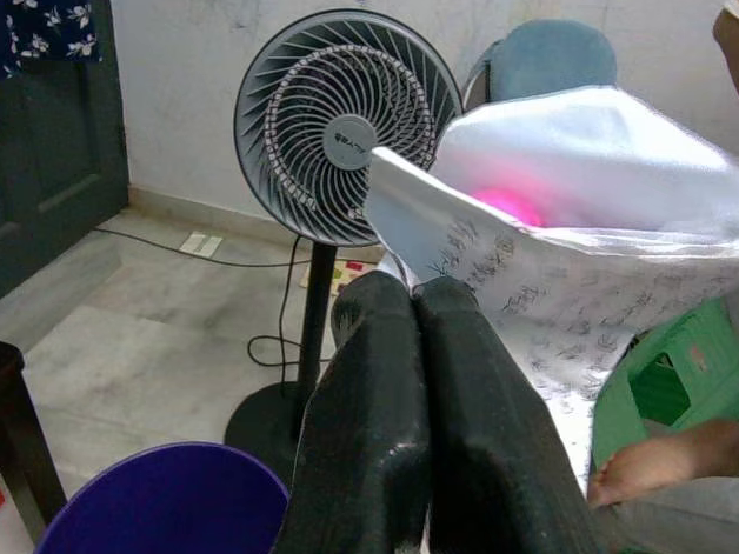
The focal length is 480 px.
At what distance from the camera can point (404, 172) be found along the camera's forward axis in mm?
111

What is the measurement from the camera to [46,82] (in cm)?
106.3

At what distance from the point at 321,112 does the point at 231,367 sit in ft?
2.32

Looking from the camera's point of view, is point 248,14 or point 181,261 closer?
point 248,14

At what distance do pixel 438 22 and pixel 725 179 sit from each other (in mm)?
1186

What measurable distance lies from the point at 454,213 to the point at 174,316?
3.779ft

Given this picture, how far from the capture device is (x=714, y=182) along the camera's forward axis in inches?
4.15

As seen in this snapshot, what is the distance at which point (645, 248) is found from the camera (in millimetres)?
107

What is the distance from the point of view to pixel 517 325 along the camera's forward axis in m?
0.12

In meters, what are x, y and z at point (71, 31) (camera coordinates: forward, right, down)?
(0.982, -0.613, -0.505)

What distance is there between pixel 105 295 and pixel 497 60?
3.545 feet

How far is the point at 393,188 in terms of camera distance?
113mm

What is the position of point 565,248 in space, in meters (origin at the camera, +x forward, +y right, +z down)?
(0.107, 0.044, -0.006)

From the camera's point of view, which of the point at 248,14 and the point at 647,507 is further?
the point at 248,14

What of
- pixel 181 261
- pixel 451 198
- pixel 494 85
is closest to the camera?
pixel 451 198

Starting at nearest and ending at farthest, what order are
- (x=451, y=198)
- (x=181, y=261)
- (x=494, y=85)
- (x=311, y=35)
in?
(x=451, y=198), (x=311, y=35), (x=494, y=85), (x=181, y=261)

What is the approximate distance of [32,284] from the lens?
44.97 inches

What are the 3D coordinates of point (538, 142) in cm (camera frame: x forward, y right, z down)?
(11.5, 4.1, -3.2)

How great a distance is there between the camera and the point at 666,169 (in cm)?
11.0

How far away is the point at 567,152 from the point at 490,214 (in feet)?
0.09

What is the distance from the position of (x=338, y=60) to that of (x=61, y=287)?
996 millimetres

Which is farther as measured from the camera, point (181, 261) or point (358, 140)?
point (181, 261)

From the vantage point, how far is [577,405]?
0.410 feet
